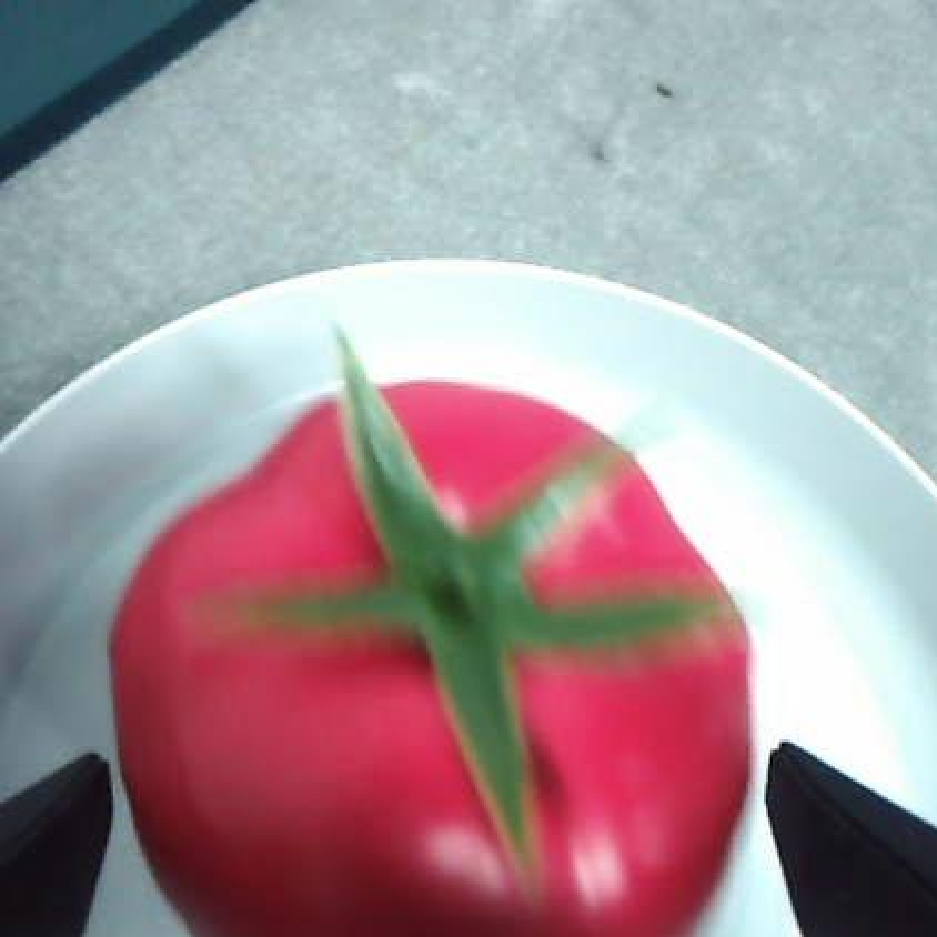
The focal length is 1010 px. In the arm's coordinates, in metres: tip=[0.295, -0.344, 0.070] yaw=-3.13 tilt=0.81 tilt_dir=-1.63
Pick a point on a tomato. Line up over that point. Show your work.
Tomato: pixel (438, 711)
Spot straight below the gripper: (450, 776)
Error right in the picture ≈ -0.004 m
Error up in the picture ≈ 0.001 m
Picture right, in the arm's axes = (cos(yaw), sin(yaw)) = (cos(-3.13), sin(-3.13)) = (-1.000, -0.012)
Picture up, in the arm's axes = (-sin(yaw), cos(yaw)) = (0.012, -1.000)
Move = error right * picture right + error up * picture up = -0.004 * (-1.000, -0.012) + 0.001 * (0.012, -1.000) = (0.004, -0.001) m
Goal = tip + move = (0.295, -0.344) + (0.004, -0.001) = (0.299, -0.345) m
Distance to move = sqrt(0.004^2 + (-0.001)^2) = 0.004 m
Lined up before the move (within 0.02 m)? 0.004 < 0.02, so yes
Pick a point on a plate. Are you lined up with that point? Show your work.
Plate: pixel (871, 511)
Spot straight below the gripper: (450, 776)
Error right in the picture ≈ 0.077 m
Error up in the picture ≈ 0.053 m
Picture right, in the arm's axes = (cos(yaw), sin(yaw)) = (cos(-3.13), sin(-3.13)) = (-1.000, -0.012)
Picture up, in the arm's axes = (-sin(yaw), cos(yaw)) = (0.012, -1.000)
Move = error right * picture right + error up * picture up = 0.077 * (-1.000, -0.012) + 0.053 * (0.012, -1.000) = (-0.076, -0.054) m
Goal = tip + move = (0.295, -0.344) + (-0.076, -0.054) = (0.219, -0.398) m
Distance to move = sqrt((-0.076)^2 + (-0.054)^2) = 0.093 m
Lined up (within 0.02 m)? 0.093 >= 0.02, so no
